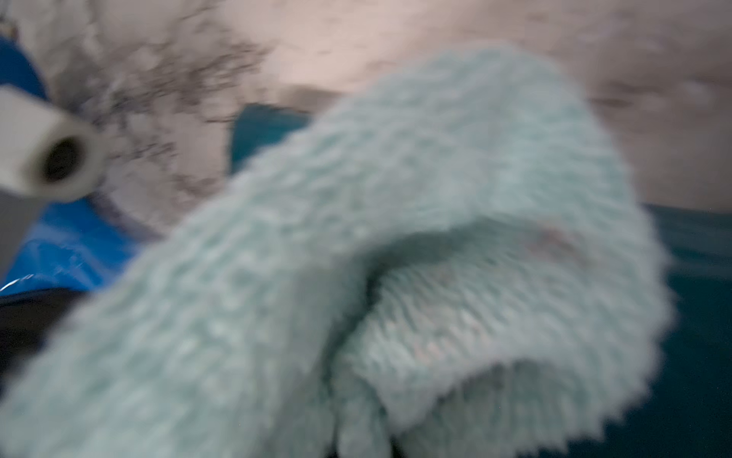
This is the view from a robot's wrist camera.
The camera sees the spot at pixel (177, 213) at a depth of 182 mm.
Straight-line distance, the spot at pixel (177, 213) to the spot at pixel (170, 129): 57 mm.
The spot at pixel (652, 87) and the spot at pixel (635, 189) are 34 mm apart.
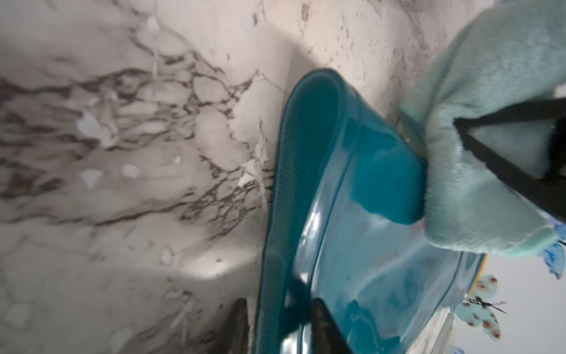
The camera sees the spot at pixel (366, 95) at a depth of 161 mm.
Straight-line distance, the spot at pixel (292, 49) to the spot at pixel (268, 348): 128 mm.
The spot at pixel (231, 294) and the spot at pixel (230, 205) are 38 mm apart.
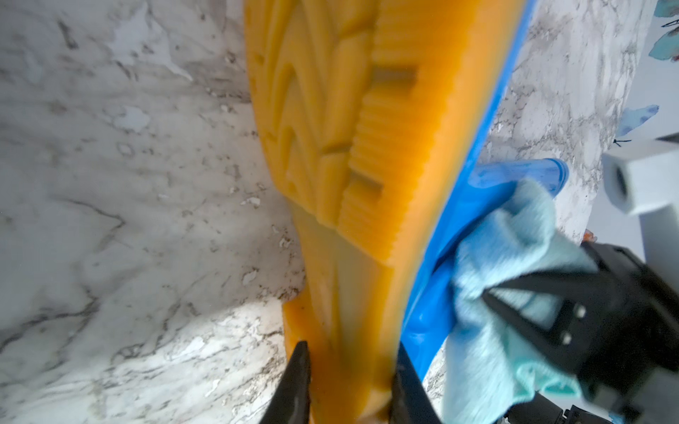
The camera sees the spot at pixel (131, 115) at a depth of 76 mm.
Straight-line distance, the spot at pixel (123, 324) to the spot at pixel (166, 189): 49 mm.
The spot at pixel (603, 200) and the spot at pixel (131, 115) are 774 mm apart.
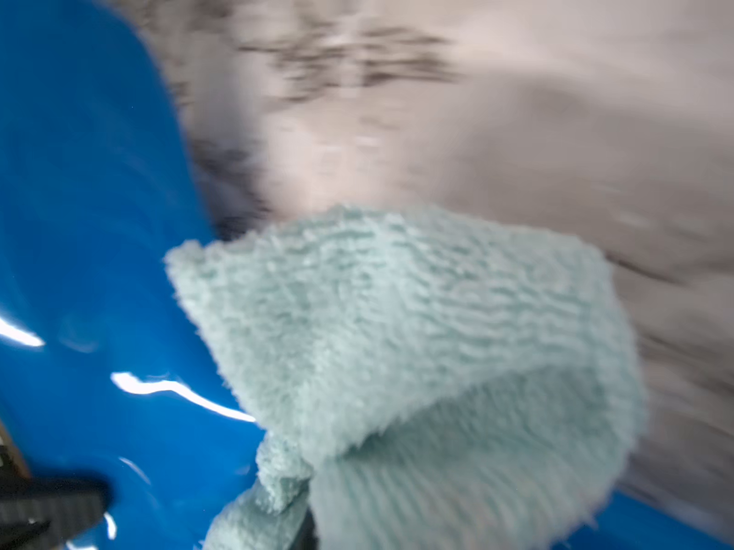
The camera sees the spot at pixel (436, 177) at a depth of 91 mm.
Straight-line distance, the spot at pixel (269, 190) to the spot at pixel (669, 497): 143 mm.
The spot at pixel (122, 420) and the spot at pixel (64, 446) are 22 mm apart.
